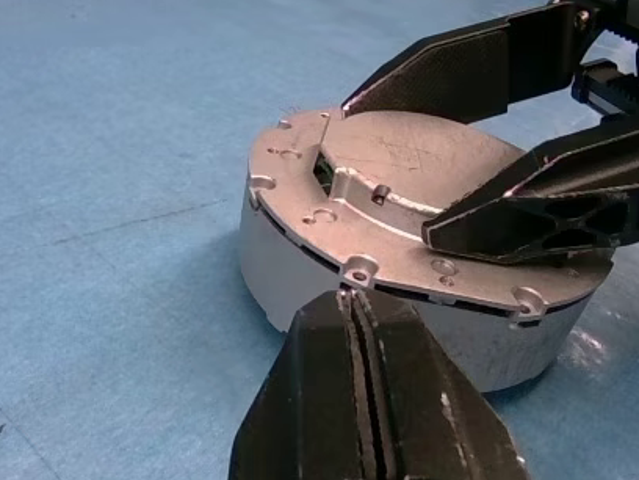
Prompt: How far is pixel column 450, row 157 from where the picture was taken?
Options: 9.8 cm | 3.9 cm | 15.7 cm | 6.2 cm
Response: 15.7 cm

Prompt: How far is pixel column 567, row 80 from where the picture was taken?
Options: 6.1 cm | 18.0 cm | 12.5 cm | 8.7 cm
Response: 18.0 cm

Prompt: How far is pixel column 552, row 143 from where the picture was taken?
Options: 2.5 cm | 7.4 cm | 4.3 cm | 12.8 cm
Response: 12.8 cm

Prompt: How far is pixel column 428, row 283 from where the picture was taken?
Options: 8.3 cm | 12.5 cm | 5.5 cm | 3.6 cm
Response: 12.5 cm

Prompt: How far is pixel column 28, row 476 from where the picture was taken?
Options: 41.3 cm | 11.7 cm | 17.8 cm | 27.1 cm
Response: 11.7 cm

